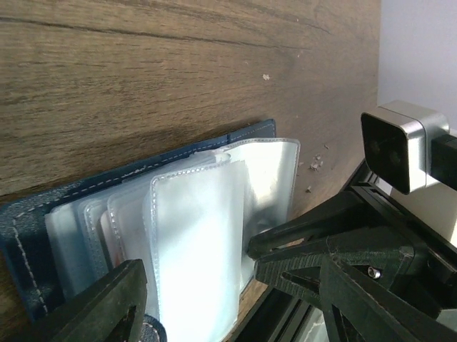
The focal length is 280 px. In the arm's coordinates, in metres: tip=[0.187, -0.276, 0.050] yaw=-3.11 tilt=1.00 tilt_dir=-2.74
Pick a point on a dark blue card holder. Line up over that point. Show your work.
Dark blue card holder: pixel (26, 249)
Spot straight below the gripper: (180, 258)
Offset right in the image ≈ -0.045 m
Offset up in the image ≈ 0.015 m
Image right, in the arm's axes = (cos(yaw), sin(yaw)) = (cos(-3.11), sin(-3.11)) = (-1.000, -0.032)
Image up, in the arm's axes = (-sin(yaw), cos(yaw)) = (0.032, -1.000)
Move = offset right × image right + offset up × image up = -0.045 × (-1.000, -0.032) + 0.015 × (0.032, -1.000) = (0.045, -0.014) m
New position = tip + move = (0.187, -0.276) + (0.045, -0.014) = (0.232, -0.290) m
Length of the move = √(0.045² + (-0.014)²) = 0.047 m
Lined up to begin with (within 0.02 m)? 0.047 ≥ 0.02, so no
